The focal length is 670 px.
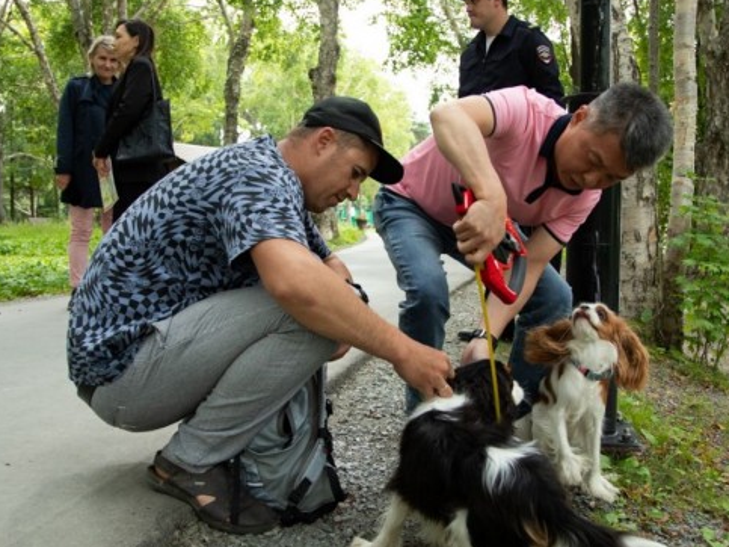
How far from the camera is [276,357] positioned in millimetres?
2223

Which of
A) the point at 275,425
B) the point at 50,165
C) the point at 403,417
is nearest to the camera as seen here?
the point at 275,425

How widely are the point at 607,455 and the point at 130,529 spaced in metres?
2.41

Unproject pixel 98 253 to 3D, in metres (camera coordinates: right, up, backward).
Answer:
(-0.92, 0.07, -2.35)

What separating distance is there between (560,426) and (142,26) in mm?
4056

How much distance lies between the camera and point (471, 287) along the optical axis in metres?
9.27

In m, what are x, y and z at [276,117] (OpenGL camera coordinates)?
(-5.41, 9.69, -41.61)

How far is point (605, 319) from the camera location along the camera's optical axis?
3.12 m

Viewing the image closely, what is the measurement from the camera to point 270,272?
1967 mm

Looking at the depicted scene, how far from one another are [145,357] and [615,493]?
218cm

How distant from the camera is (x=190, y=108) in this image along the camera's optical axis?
103ft

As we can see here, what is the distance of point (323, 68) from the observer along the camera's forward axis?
13.7 metres

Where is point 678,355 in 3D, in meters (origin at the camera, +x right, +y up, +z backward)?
(2.99, -0.78, -6.23)

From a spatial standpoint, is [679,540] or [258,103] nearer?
[679,540]

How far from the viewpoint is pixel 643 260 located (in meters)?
6.49

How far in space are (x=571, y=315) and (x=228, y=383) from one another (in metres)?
1.71

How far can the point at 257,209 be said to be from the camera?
6.60 ft

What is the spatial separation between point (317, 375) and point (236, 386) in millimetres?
388

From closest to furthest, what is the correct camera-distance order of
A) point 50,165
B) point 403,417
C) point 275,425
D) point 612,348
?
point 275,425, point 612,348, point 403,417, point 50,165

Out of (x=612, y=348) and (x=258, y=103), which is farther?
(x=258, y=103)

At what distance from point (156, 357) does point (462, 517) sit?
3.67 ft

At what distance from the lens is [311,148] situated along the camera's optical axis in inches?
89.6

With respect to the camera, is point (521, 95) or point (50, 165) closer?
point (521, 95)
